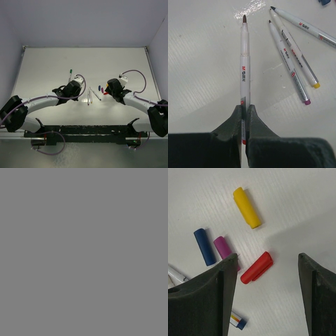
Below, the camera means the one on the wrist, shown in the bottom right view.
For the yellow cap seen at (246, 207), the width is 1.3 centimeters.
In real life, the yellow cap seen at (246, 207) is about 4.2 centimeters long.
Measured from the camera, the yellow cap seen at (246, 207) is 17.4 centimeters away.
